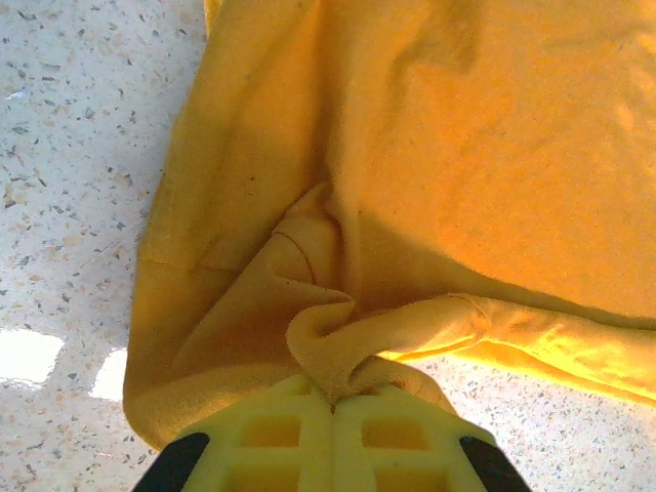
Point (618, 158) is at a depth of 228mm.
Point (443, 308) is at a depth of 176mm.
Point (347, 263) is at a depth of 167mm.
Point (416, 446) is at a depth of 70mm.
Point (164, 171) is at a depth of 144mm.
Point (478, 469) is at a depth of 55mm.
